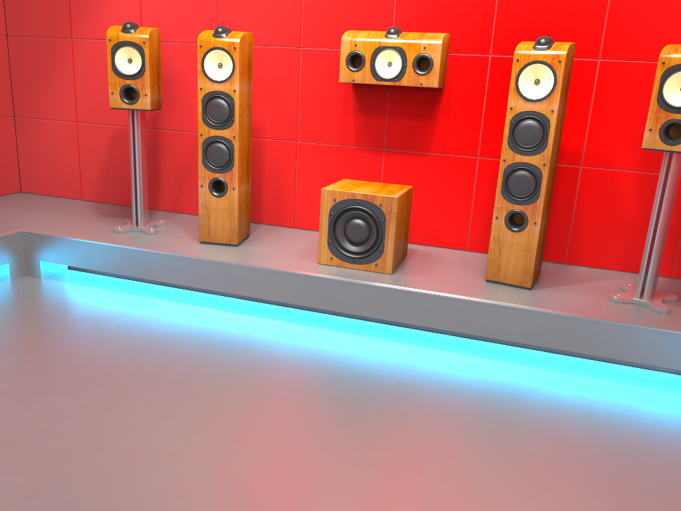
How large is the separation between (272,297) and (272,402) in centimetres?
74

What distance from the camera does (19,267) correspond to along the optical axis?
3.08m

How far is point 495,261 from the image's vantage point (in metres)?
2.62

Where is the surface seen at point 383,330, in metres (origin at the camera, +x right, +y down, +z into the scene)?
(0.20, 0.34, 2.70)

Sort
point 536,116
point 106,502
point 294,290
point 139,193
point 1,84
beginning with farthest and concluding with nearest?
1. point 1,84
2. point 139,193
3. point 294,290
4. point 536,116
5. point 106,502

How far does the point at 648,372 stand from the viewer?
2.43 meters

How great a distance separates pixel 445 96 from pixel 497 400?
1.60m

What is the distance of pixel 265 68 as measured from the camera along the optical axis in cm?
327

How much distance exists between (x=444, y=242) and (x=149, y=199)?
1.86m

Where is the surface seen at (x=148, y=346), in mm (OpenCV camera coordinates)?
(-779, 371, 2394)

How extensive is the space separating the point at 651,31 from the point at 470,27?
0.81 metres

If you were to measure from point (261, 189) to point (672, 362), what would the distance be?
2.26 metres

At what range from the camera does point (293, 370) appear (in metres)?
2.26

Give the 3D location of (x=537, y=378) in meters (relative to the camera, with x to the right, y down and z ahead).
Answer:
(0.77, 0.48, 2.32)

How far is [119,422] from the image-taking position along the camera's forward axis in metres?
1.86

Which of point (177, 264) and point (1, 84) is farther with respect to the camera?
point (1, 84)

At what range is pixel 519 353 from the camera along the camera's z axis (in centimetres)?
254

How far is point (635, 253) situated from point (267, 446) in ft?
6.93

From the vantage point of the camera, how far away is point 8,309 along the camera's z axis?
2.68 m

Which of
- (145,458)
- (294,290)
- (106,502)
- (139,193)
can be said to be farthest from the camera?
(139,193)

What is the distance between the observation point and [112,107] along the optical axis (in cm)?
296

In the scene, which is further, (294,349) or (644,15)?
(644,15)

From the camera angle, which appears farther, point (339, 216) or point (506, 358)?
point (339, 216)
